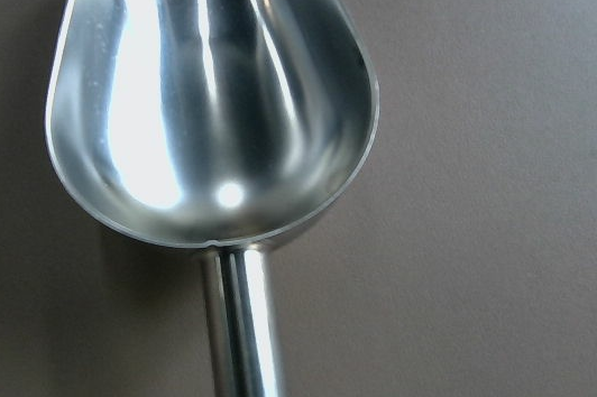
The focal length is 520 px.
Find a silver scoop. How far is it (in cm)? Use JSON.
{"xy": [211, 112], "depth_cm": 16.9}
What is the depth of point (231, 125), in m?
0.167
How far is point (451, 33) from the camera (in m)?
0.197
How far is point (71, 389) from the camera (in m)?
0.173
